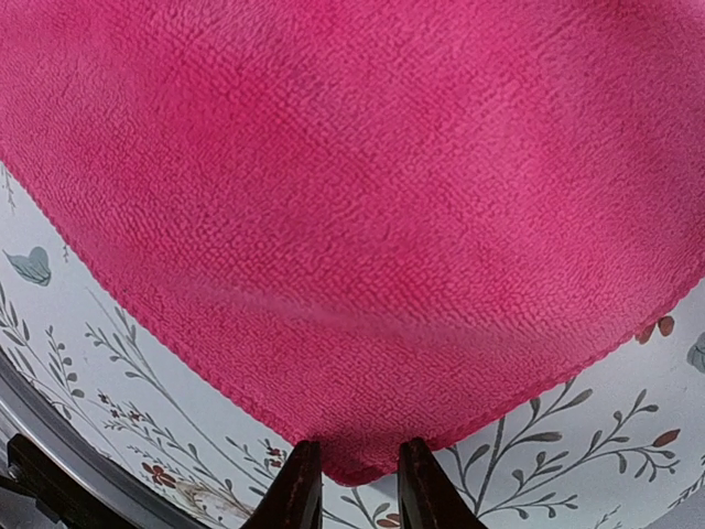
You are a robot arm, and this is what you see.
Compute the up-down displacement of the hot pink towel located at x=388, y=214 from the gripper's pointing axis in the gripper's own frame.
6.5cm up

Sideways move to line up with the hot pink towel, please.
0.5cm to the right

how far is the hot pink towel in front of gripper along the direction its pointing
0.5cm

